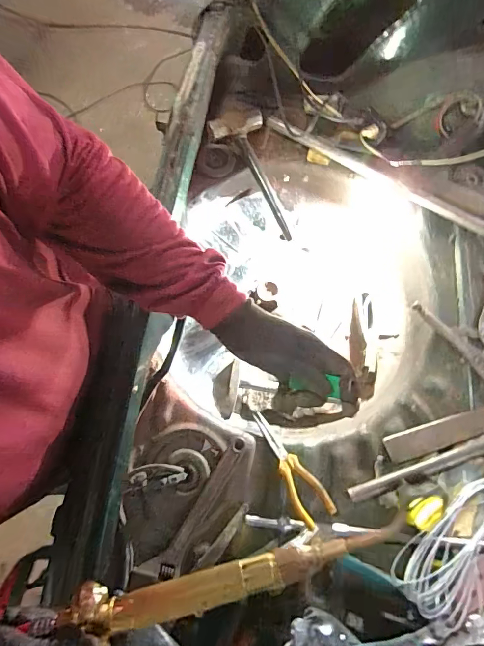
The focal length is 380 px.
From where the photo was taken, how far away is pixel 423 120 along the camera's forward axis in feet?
2.66

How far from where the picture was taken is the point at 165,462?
69.9 cm

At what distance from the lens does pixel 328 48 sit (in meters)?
0.88

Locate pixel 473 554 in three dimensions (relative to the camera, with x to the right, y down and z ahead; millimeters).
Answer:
(352, 347, 636)

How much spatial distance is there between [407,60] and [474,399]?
2.412 ft

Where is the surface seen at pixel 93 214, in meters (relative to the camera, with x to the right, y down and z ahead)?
(-0.151, -0.111, 0.370)

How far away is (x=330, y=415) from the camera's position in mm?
853

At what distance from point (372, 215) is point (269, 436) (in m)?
0.57

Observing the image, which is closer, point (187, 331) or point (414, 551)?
point (414, 551)

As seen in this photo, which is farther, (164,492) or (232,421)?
(232,421)

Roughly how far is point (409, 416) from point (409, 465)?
86 mm

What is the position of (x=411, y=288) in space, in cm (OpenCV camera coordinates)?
(39.0, -8.5, 89.3)

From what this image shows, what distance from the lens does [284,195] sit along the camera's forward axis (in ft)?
3.26

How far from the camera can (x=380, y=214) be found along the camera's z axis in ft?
2.94

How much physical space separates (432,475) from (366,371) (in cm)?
23.8

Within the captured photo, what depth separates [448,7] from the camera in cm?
71.6

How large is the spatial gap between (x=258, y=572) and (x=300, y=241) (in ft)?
2.61

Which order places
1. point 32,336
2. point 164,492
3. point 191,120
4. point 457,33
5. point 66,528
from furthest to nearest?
point 457,33, point 164,492, point 191,120, point 66,528, point 32,336

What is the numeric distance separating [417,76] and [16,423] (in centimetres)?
99.9

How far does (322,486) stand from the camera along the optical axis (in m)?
0.69

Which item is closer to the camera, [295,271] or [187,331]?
[187,331]

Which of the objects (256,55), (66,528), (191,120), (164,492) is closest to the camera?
(66,528)

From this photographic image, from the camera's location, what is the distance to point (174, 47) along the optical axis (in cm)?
218.3
